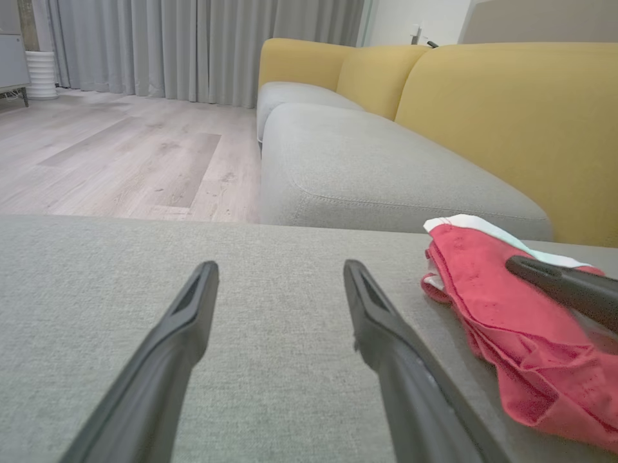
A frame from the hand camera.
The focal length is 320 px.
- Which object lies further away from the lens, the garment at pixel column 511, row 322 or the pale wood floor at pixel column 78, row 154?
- the pale wood floor
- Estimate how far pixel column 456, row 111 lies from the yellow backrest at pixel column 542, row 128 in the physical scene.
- 0.37 m
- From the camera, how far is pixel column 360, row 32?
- 3.14 m
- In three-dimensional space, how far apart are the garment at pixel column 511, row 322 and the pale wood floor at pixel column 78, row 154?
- 1.81 m
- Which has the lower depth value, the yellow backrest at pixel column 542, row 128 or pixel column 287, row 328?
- pixel column 287, row 328
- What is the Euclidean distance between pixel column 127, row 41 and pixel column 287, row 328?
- 3.70 m
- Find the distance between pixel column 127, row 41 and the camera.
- 2.87 m
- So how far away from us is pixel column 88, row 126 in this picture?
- 1.87 m
